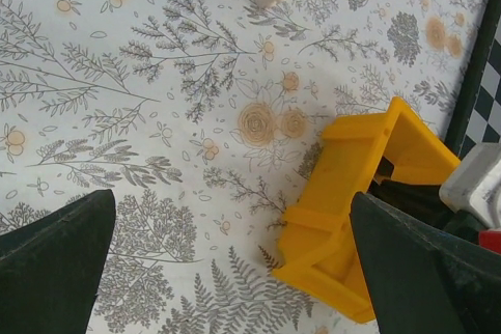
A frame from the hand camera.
(1) For alignment with the yellow bin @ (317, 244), what lateral step should the arm take in millimetres? A rough figure will do. Count right as positive.
Solution: 67
(2) how far is the yellow bin in front of gripper along the direction its pointing
I need it in millimetres. A rough figure will do.
Solution: 71
